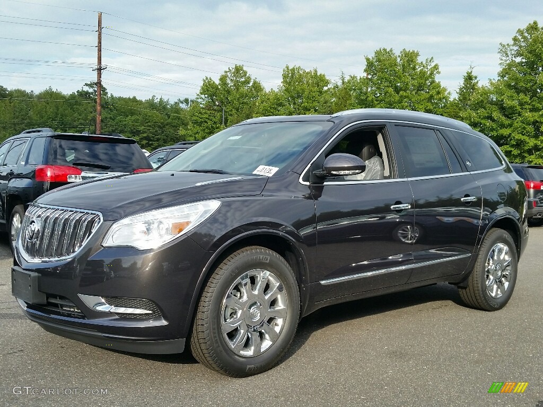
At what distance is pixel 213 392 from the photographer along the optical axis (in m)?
3.60

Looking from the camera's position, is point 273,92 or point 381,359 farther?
point 273,92

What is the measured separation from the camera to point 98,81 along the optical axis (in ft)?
124

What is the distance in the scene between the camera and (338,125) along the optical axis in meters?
4.87

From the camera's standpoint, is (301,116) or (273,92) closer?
(301,116)

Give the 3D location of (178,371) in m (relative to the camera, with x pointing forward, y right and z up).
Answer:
(3.94, -0.60, -1.09)

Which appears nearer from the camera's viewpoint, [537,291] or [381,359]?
[381,359]

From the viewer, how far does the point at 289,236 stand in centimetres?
410

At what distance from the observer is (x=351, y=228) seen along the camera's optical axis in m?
4.51

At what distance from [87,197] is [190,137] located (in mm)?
63725

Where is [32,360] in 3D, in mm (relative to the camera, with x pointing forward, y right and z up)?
(4094, -1613, -1056)

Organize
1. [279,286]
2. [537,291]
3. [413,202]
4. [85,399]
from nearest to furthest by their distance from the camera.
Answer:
[85,399], [279,286], [413,202], [537,291]

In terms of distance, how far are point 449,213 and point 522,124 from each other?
30.0m

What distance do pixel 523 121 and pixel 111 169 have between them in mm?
29209

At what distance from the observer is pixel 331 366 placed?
4.14 meters

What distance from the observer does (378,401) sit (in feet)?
11.6

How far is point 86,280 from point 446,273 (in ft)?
10.8

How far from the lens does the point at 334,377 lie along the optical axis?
155 inches

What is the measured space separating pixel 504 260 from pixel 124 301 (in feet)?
13.4

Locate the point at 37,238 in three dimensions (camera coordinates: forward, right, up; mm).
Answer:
(3961, -1523, -226)

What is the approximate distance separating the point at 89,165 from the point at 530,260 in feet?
22.4

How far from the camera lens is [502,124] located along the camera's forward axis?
33781 mm

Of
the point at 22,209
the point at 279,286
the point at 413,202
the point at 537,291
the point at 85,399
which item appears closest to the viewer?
the point at 85,399
